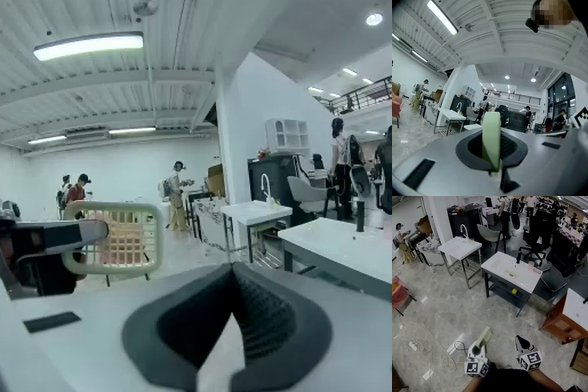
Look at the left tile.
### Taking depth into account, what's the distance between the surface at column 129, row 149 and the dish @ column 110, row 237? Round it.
5.4 m.

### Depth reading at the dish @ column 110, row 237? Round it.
0.2 m.

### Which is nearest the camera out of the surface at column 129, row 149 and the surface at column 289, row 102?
The surface at column 289, row 102.

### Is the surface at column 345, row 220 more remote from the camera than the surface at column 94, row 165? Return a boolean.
False

